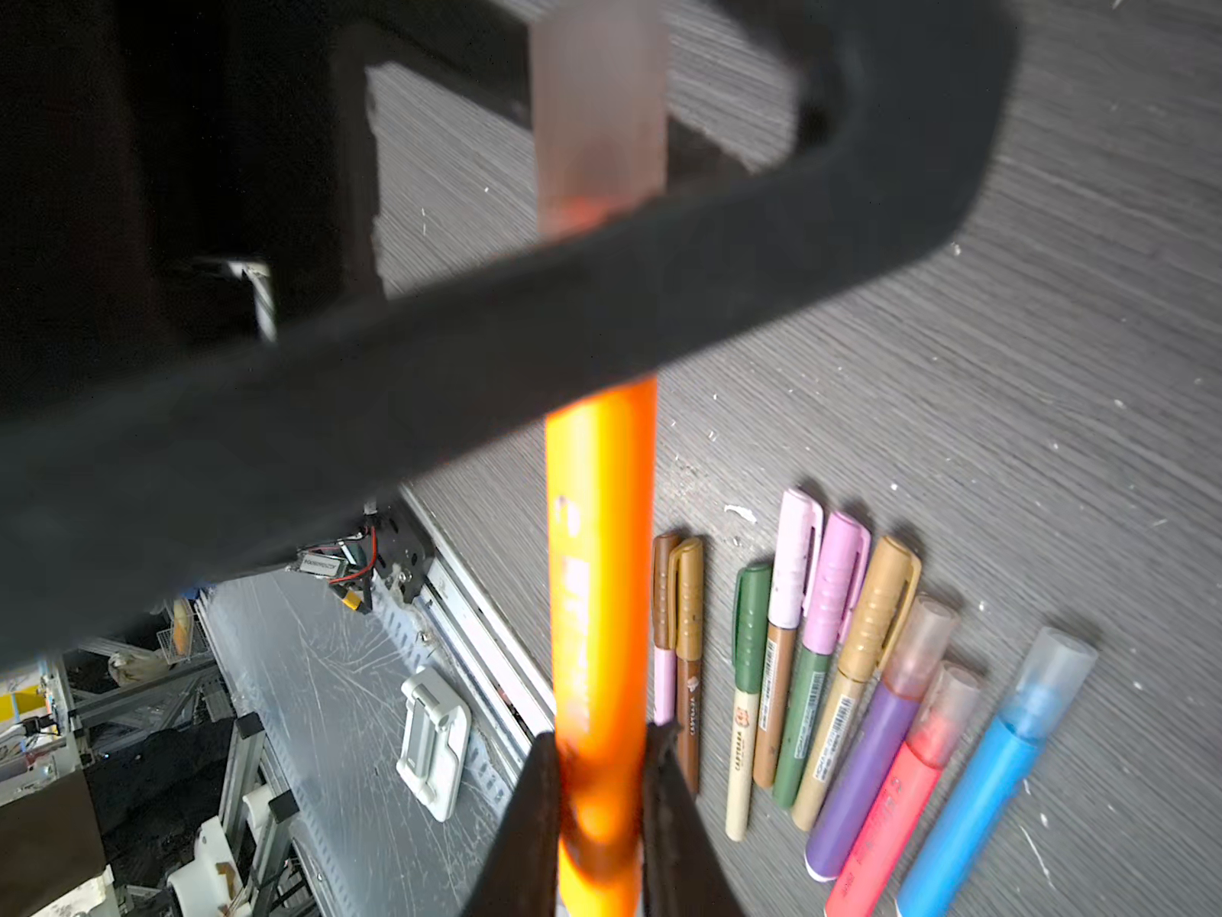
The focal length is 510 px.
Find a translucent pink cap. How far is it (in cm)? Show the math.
Pixel: (930, 625)
Edges: (899, 695), (940, 602)
Size in pixels = √((940 − 899)² + (695 − 602)²) = 102 px
Real size ≈ 3.8 cm
Depth = focal length × real size / size in pixels = 510 × 3.8 / 102 = 19.0 cm
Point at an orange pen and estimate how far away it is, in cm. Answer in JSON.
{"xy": [599, 507], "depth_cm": 6.6}
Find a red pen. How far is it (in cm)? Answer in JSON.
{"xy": [950, 701], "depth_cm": 19.1}
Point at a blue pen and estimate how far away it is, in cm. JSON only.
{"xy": [1057, 663], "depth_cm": 17.1}
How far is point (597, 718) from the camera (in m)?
0.07
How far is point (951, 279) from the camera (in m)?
0.18
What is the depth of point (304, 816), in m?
0.64
